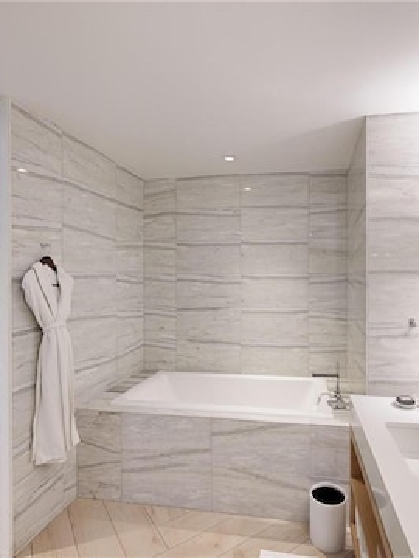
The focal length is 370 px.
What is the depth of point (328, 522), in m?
2.06
